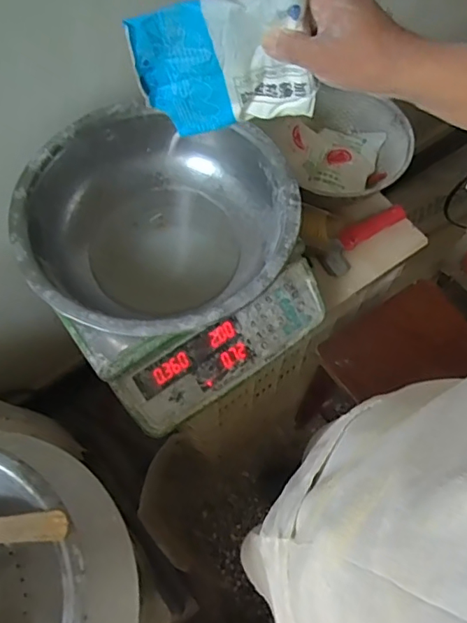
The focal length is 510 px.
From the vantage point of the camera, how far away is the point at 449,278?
4.730 feet

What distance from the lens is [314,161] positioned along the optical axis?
858 millimetres

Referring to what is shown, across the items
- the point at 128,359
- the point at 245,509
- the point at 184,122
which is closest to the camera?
the point at 184,122

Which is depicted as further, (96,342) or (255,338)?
(255,338)

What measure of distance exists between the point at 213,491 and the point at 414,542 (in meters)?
1.035

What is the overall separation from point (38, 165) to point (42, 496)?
15.35 inches

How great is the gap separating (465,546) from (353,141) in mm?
807

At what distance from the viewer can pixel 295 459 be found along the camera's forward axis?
132.0 cm

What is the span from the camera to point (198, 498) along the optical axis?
3.867 feet

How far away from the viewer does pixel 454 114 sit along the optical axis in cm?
37.9

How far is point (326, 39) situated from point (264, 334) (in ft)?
1.351

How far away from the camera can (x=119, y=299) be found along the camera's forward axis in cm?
66.3

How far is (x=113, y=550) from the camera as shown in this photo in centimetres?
52.5

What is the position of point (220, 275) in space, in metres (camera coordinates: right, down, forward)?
(-0.018, -0.049, 0.696)

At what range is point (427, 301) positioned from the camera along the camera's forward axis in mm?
929

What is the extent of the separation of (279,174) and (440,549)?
50.7cm

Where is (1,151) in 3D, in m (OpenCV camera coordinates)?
(-0.381, -0.262, 0.837)

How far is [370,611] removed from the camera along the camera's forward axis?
0.254 metres

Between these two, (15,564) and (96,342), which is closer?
(15,564)

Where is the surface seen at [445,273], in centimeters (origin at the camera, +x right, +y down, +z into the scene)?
(60.4, -10.8, 146.2)

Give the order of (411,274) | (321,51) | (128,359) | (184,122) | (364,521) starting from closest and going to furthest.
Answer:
(364,521), (321,51), (184,122), (128,359), (411,274)

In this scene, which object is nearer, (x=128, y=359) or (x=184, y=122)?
(x=184, y=122)

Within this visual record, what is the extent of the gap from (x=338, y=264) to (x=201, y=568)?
2.464 ft
